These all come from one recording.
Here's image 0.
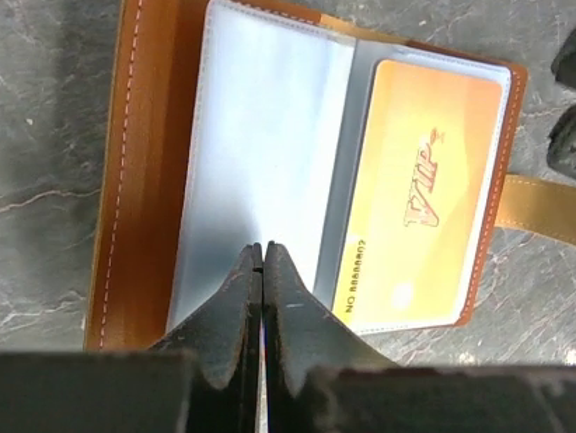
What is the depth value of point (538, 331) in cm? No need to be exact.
26cm

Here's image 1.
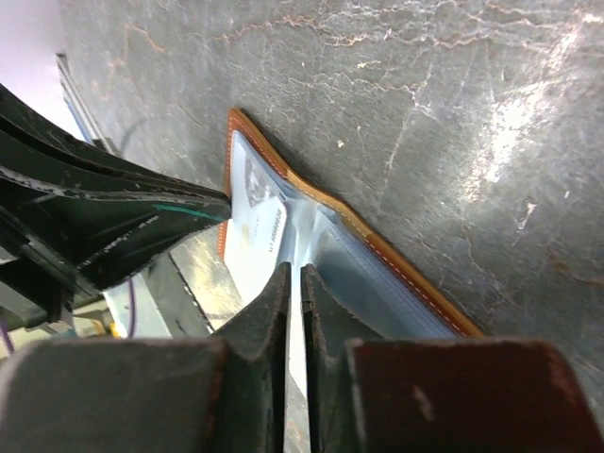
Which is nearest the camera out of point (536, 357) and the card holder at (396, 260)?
point (536, 357)

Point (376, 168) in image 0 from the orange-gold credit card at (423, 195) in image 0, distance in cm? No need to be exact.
2cm

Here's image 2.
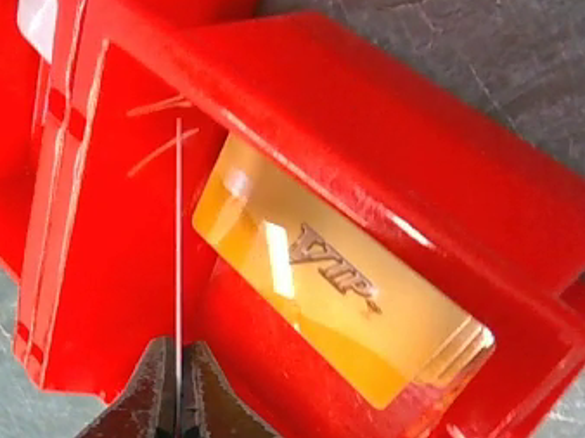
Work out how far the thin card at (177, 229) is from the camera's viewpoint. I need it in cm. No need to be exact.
22cm

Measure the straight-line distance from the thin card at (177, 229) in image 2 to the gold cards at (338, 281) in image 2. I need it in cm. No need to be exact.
6cm

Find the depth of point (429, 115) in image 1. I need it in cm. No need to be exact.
10cm

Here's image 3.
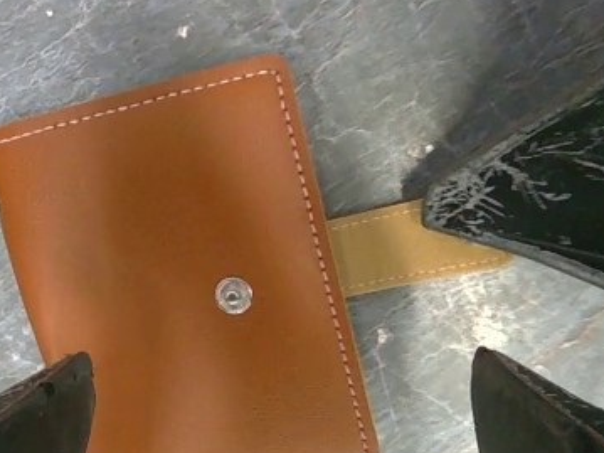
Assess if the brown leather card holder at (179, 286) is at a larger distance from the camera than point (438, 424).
no

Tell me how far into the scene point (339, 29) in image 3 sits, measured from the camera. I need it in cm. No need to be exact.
17cm

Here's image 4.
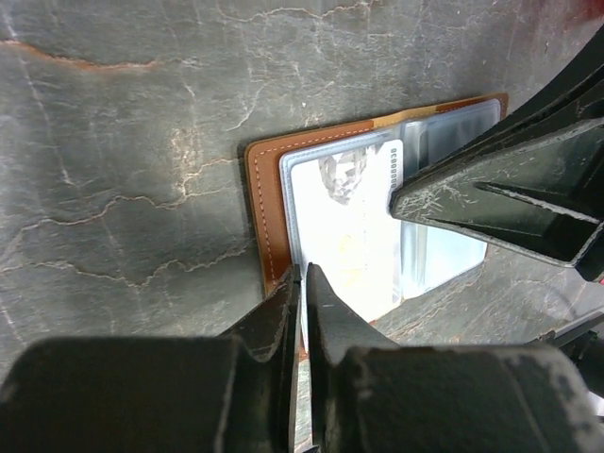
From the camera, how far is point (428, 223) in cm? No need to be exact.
17cm

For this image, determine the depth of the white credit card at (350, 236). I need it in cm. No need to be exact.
16cm

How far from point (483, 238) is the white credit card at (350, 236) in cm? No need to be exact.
6cm

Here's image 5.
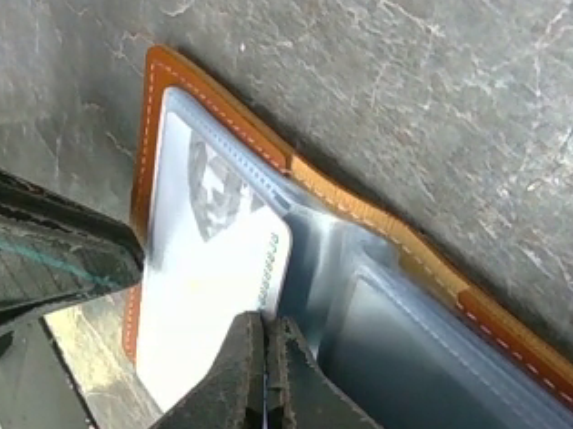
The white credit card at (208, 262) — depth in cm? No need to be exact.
17cm

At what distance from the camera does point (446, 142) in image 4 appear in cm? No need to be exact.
18cm

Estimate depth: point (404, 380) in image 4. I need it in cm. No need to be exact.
3cm

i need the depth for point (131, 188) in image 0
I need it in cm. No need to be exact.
14cm

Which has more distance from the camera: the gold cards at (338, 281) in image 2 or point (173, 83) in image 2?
the gold cards at (338, 281) in image 2

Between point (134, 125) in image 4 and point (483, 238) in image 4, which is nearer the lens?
point (134, 125) in image 4

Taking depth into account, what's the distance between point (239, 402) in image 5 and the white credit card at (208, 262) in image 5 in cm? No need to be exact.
7cm

